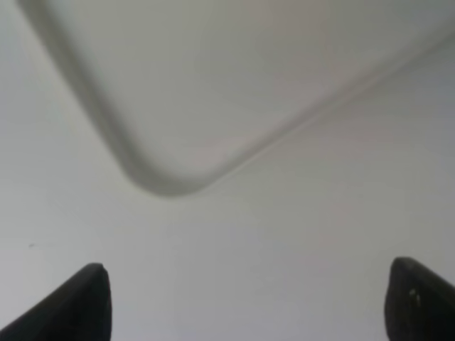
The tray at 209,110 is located 0.12 m from the end effector's fingertips.
